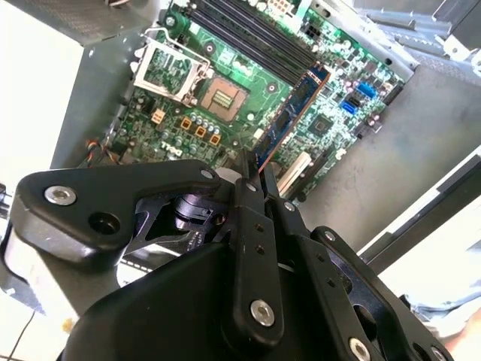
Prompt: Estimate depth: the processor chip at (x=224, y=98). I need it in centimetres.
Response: Around 32.2cm.

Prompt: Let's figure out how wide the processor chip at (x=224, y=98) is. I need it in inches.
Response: The processor chip at (x=224, y=98): about 1.5in.

